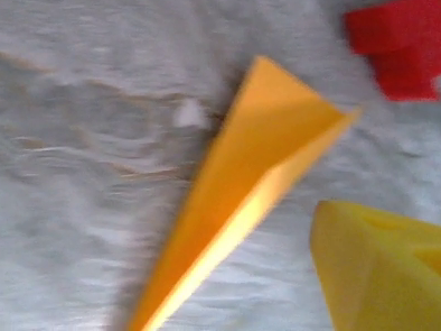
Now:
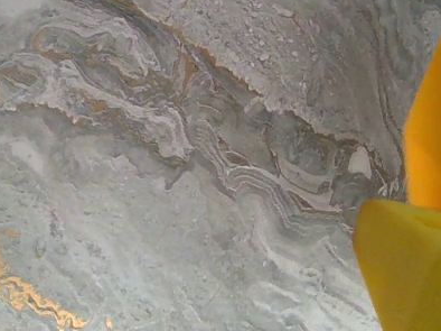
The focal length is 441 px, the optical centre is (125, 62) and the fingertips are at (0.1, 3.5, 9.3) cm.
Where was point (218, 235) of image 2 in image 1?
[20, 224]
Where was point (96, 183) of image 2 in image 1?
out of view
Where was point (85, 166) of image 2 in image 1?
out of view
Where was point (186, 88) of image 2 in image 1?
out of view
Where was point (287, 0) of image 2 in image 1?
out of view
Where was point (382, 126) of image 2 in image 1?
[212, 71]
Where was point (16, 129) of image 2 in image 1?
out of view
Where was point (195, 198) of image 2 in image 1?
out of view
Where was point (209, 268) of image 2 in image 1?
[15, 260]
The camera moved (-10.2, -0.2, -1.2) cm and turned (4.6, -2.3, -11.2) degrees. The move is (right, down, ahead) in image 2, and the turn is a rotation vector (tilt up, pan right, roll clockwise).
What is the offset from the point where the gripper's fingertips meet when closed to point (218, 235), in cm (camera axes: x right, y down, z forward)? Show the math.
Match in image 1: (20, 224)
Lens distortion: small
With the camera's turn undone = (20, 224) rotated by (-4.6, 2.3, 11.2) degrees = (2, 241)
Disparity in x = 2 - 218 = -216 px
Pixels from centre = 2 - 125 = -123 px
Depth = (focal length * move right - pixels from centre * move ahead) / disparity = (441 * (-10.2) - (-123) * (-1.2)) / (-216) = (-4498.2 - 147.6) / (-216) = -4645.8 / (-216) = 21.5 cm
Right of the camera = (x - centre x) * depth / focal length = (218 - 125) * 21.5 / 441 = 4.5 cm
Down from the camera = (y - centre y) * depth / focal length = (235 - 62) * 21.5 / 441 = 8.4 cm
Offset = (right, down, depth) - fingertips = (4.5, 8.4, 21.5) - (0.1, 3.5, 9.3) = (4.4, 4.9, 12.2) cm
Would the fingertips close on that exact spot? no
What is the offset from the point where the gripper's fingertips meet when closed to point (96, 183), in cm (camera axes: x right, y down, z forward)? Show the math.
Match in image 1: out of view, so can't triangulate
Depth by eye: about 18.9 cm
Right of the camera = (x - centre x) * depth / focal length = (96 - 125) * 18.9 / 441 = -1.2 cm
Down from the camera = (y - centre y) * depth / focal length = (183 - 62) * 18.9 / 441 = 5.2 cm
Offset = (right, down, depth) - fingertips = (-1.2, 5.2, 18.9) - (0.1, 3.5, 9.3) = (-1.3, 1.7, 9.6) cm
Would the fingertips close on that exact spot? no
